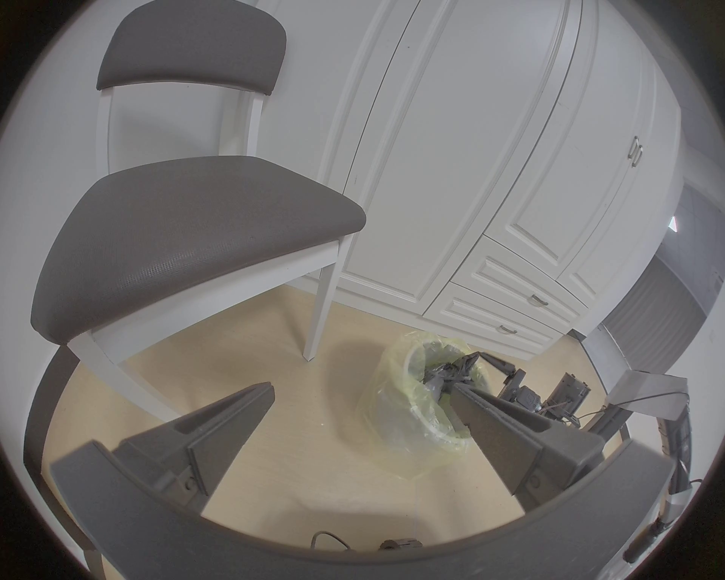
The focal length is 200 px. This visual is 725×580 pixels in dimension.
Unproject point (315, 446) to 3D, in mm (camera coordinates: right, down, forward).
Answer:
(-110, 360, 371)

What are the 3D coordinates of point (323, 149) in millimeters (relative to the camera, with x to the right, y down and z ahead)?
(-94, -342, 405)

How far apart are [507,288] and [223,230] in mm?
766

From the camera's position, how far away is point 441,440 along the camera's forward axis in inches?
9.88

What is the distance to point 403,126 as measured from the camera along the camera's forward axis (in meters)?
0.354

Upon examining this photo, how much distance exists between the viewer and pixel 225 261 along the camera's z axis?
129 mm

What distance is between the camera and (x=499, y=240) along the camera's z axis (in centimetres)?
49.1

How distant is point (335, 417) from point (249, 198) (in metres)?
0.496

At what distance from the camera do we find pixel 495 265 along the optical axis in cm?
54.1

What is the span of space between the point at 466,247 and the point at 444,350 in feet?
1.010

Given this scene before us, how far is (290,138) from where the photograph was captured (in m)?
0.387

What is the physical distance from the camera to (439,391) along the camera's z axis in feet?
1.280

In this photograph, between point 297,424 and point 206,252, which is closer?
point 206,252

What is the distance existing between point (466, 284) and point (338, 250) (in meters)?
0.488

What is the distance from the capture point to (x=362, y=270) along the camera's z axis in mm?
626

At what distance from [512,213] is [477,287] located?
0.266 m

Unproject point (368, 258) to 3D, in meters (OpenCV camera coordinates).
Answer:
(0.018, -0.101, 0.592)

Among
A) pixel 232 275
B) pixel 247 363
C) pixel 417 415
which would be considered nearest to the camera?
pixel 232 275

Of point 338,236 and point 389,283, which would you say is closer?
point 338,236

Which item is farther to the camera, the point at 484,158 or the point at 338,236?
the point at 484,158

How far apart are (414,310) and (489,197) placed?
44.8 centimetres

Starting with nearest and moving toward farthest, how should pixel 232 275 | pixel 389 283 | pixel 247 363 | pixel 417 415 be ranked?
pixel 232 275 → pixel 417 415 → pixel 247 363 → pixel 389 283

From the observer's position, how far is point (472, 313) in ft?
2.242
